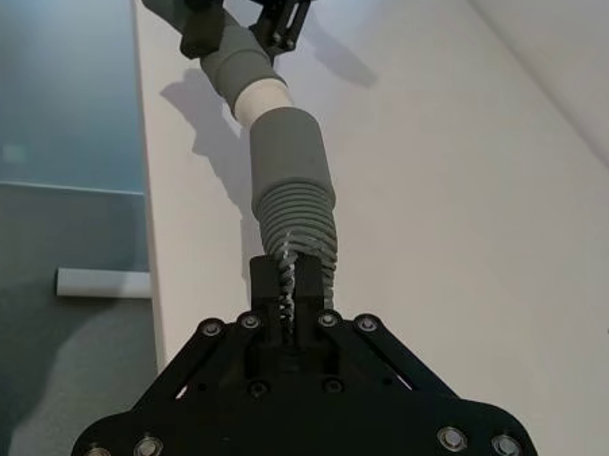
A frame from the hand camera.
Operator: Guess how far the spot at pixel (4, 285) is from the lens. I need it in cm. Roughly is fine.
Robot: 131 centimeters
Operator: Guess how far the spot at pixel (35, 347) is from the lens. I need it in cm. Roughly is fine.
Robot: 124 centimeters
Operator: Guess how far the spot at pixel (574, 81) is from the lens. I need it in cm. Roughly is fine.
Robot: 69 centimeters
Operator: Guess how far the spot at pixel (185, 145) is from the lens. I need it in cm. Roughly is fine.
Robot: 36 centimeters
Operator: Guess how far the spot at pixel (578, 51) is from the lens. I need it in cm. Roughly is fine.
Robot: 68 centimeters
